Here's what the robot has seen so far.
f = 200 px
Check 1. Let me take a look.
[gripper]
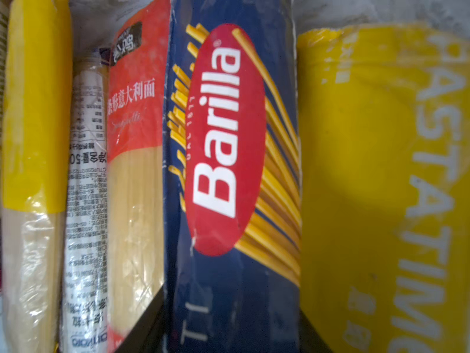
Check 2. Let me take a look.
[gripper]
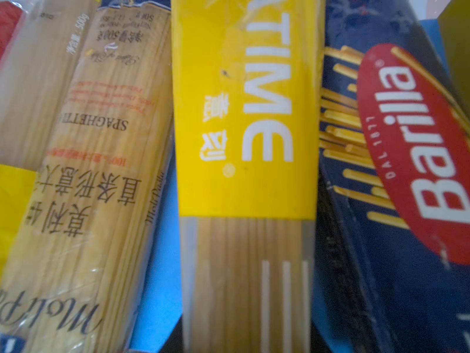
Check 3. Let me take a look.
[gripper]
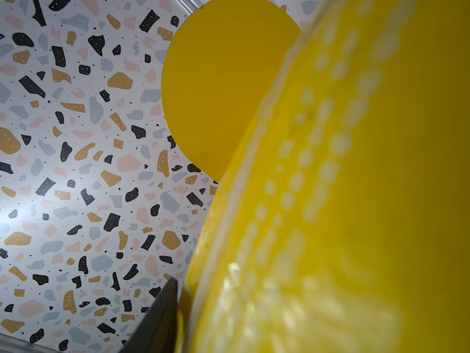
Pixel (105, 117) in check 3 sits 51.7 centimetres from the camera.
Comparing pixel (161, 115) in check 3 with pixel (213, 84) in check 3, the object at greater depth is pixel (161, 115) in check 3.
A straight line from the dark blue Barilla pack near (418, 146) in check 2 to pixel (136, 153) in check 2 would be 13.0 centimetres long.
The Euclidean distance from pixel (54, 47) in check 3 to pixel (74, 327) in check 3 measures 77.6 centimetres.
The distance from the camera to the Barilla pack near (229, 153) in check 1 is 6.7 centimetres.
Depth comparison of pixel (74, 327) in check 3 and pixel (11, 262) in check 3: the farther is pixel (74, 327) in check 3.
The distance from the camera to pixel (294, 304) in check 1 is 6.3 centimetres.
